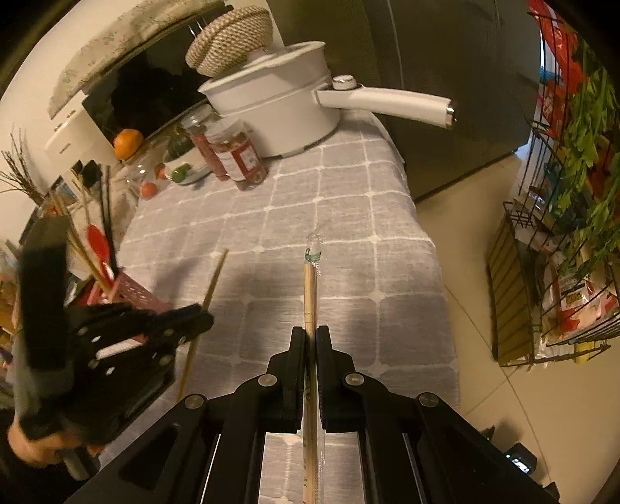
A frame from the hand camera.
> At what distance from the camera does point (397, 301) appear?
~21.4 cm.
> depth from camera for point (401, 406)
~6.9 cm.
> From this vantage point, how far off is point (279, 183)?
~35.1 cm.
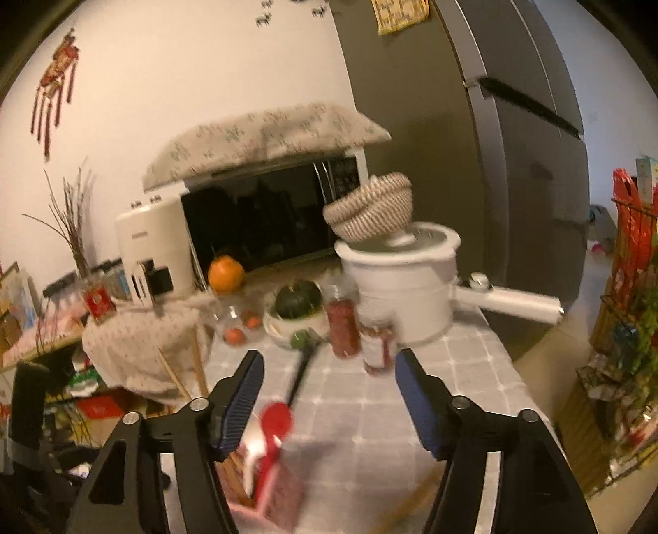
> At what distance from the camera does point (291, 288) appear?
~50.8 cm.
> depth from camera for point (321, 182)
~57.3 cm.
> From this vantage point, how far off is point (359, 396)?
~36.3 cm.
